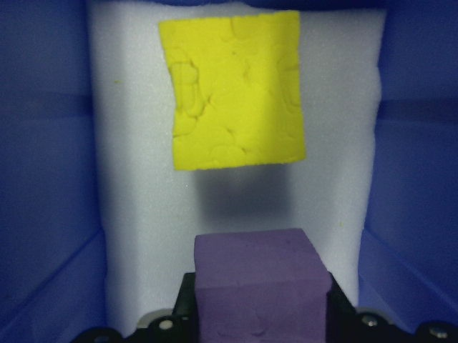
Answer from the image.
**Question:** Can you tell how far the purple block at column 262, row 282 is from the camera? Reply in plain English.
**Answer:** The purple block at column 262, row 282 has a depth from the camera of 0.13 metres.

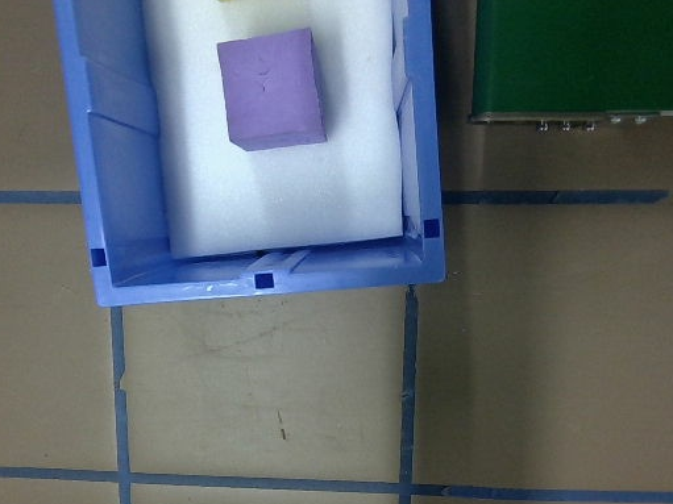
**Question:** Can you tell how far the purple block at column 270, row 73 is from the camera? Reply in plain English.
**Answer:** The purple block at column 270, row 73 has a depth from the camera of 0.37 metres.

